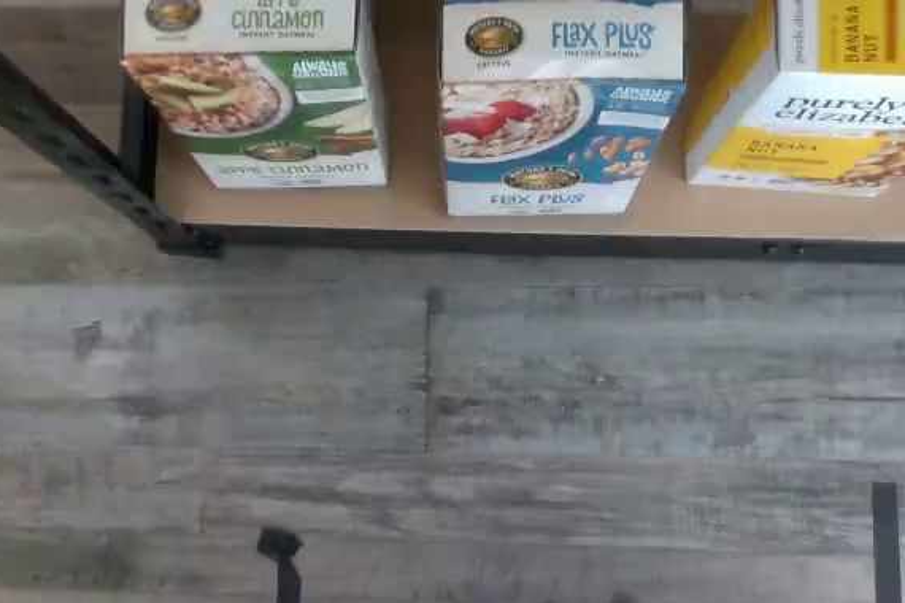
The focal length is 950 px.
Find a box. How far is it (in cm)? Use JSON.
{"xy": [561, 103], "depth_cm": 51.7}
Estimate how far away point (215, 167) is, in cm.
65.3
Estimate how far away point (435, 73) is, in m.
0.700
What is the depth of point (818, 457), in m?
0.740
